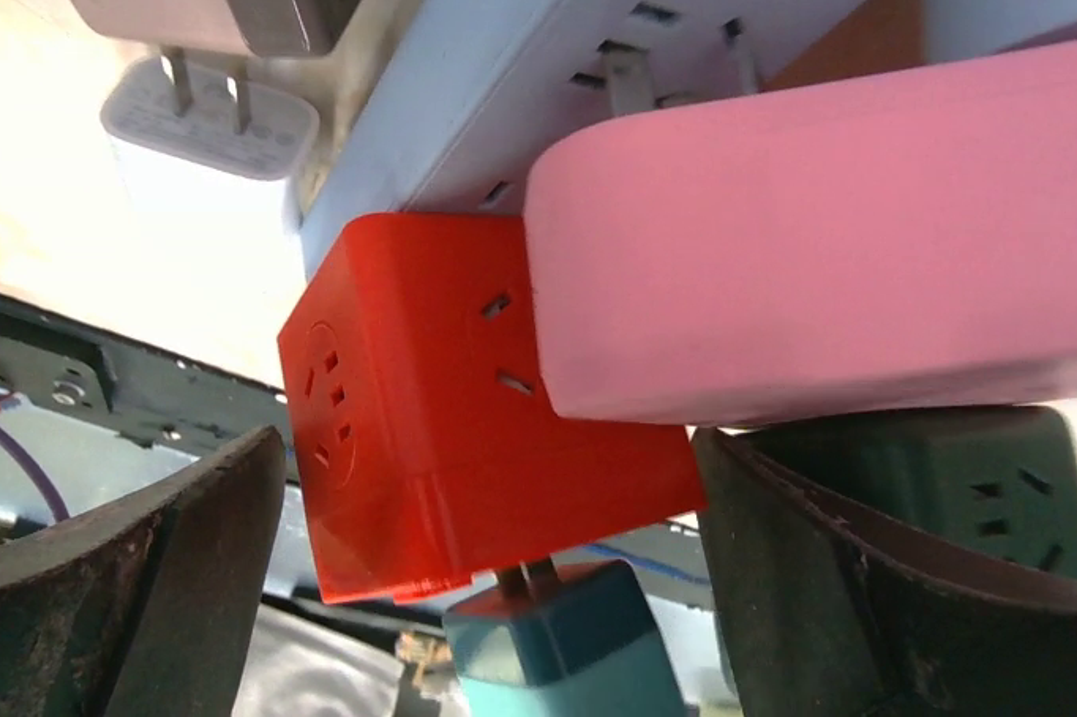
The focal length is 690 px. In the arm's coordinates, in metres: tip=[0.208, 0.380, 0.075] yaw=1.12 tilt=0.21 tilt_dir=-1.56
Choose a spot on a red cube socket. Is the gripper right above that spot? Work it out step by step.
Red cube socket: pixel (463, 484)
Going straight down, the gripper lands at: (489, 436)
Gap right in the image ≈ 0.002 m
Gap up in the image ≈ 0.039 m (measured parallel to the ground, though from here the point appears below the landing spot)
Image right, in the arm's axes = (cos(yaw), sin(yaw)) = (cos(1.12), sin(1.12)) = (0.436, 0.900)
Image up, in the arm's axes = (-sin(yaw), cos(yaw)) = (-0.900, 0.436)
Move = gap right × image right + gap up × image up = 0.002 × (0.436, 0.900) + 0.039 × (-0.900, 0.436) = (-0.034, 0.019) m
Target = tip + move = (0.208, 0.380) + (-0.034, 0.019) = (0.174, 0.399) m
Distance to move = √((-0.034)² + 0.019²) = 0.039 m
Lined up (within 0.02 m)? 0.039 ≥ 0.02, so no
